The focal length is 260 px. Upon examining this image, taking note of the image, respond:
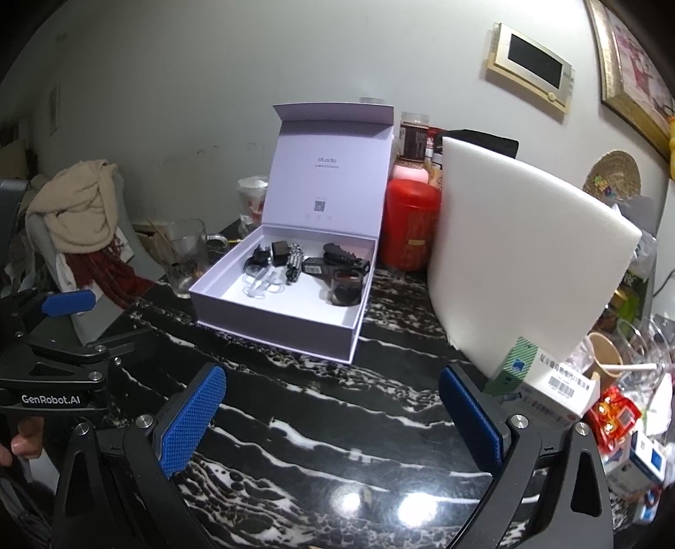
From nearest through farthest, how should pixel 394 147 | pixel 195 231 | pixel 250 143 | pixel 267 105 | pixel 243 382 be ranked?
1. pixel 243 382
2. pixel 195 231
3. pixel 394 147
4. pixel 267 105
5. pixel 250 143

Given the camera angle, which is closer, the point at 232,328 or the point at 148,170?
the point at 232,328

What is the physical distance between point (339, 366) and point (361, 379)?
0.031m

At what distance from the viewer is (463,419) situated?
8.4cm

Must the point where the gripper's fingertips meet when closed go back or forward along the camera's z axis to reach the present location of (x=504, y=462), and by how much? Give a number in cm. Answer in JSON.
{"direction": "back", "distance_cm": 7.9}

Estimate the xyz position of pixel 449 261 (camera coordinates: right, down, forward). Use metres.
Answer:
(0.164, -0.038, 0.338)

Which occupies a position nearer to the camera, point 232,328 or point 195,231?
point 232,328

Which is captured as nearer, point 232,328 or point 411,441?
point 411,441

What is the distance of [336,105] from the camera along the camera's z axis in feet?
1.242

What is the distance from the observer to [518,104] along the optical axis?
0.377 meters

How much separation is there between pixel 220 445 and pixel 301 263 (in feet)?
0.985

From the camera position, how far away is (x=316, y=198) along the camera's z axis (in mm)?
452

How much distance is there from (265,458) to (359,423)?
0.100 meters

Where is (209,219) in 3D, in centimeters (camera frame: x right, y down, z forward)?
(-43.1, -23.9, 81.1)

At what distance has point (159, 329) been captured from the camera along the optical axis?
0.323 metres

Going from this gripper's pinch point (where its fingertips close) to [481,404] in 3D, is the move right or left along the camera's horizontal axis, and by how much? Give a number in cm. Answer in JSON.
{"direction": "right", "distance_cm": 5.3}

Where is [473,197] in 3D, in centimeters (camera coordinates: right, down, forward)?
(16.8, -10.9, 26.5)

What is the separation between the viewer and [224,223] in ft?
2.638

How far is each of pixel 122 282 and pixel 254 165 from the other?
2.114 feet

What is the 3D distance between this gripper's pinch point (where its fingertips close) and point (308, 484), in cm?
15.1

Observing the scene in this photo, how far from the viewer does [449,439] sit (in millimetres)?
218

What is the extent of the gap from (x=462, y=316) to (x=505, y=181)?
0.181 meters

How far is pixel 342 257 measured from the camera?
374 mm

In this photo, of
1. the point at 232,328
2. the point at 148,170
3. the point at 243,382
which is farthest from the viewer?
the point at 148,170

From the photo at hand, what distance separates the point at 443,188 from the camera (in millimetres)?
373

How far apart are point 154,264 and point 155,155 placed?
43.3cm

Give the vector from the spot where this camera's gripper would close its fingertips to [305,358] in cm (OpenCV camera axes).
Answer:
(-3.5, 4.8, 17.6)
